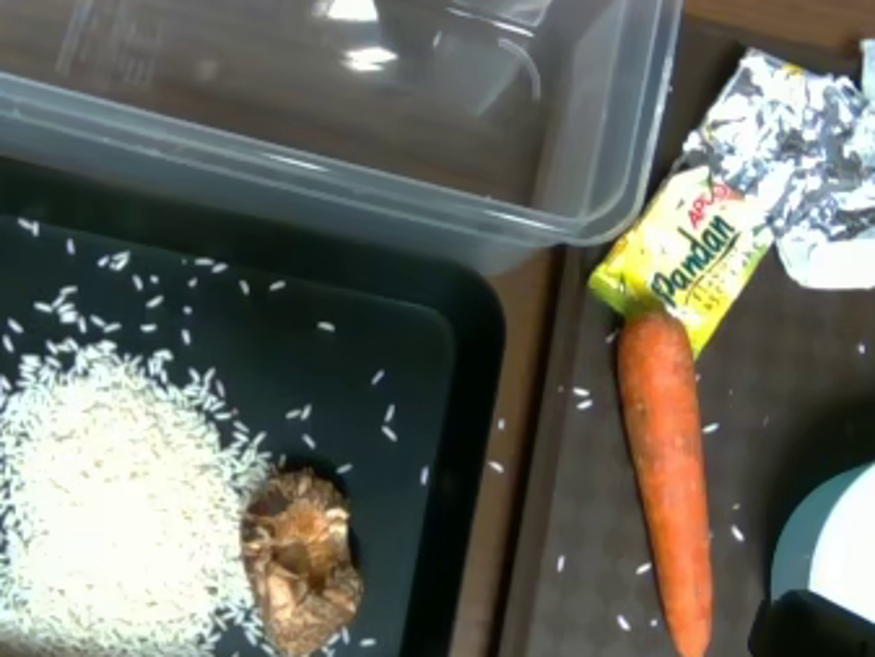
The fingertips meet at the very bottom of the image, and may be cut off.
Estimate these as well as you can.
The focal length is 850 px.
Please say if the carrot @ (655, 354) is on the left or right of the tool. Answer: right
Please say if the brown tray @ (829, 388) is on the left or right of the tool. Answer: right
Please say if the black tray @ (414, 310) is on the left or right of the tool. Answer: right
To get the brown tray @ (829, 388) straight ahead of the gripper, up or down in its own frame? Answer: down
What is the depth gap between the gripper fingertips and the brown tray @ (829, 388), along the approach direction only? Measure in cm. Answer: 23.9
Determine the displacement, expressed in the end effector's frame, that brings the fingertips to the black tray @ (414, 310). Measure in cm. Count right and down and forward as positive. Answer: 2.2, 6.8, 24.3
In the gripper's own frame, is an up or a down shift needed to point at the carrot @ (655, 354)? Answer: down
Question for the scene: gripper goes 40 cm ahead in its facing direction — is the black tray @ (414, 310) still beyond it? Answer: nope
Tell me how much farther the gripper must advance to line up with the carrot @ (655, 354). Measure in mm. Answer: 216
